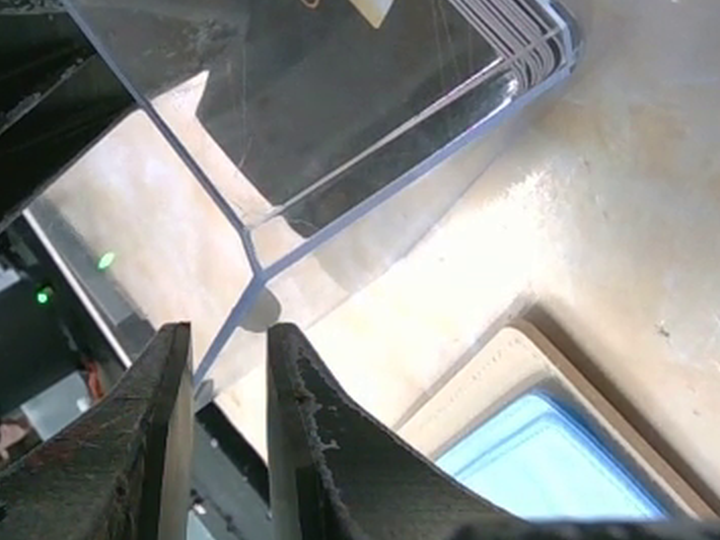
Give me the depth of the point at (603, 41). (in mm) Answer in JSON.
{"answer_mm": 128}
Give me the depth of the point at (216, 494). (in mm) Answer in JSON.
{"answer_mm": 454}
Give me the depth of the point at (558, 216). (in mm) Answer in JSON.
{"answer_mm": 155}
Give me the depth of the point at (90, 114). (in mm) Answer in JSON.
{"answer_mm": 152}
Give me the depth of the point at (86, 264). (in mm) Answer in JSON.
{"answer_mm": 444}
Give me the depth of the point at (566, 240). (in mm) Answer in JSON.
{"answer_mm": 157}
